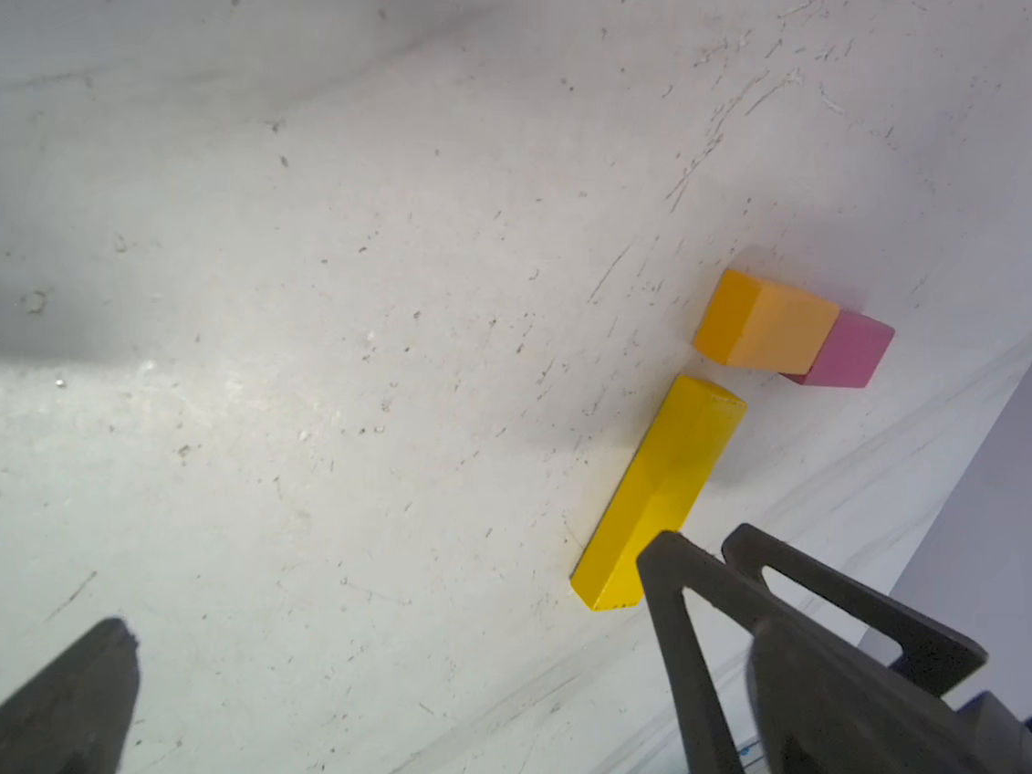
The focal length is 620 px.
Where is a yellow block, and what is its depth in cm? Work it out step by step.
Position in the image: (685, 441)
Edges: (595, 609), (716, 385)
Size in pixels = sqrt((716 - 595)^2 + (609 - 385)^2) = 255 px
Real size ≈ 9.5 cm
Depth = focal length * real size / size in pixels = 620 * 9.5 / 255 = 23.1 cm
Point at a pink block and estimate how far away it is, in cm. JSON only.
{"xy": [856, 346], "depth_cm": 25.9}
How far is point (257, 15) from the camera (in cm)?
11.1
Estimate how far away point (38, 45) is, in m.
0.097
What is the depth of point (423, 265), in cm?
15.0
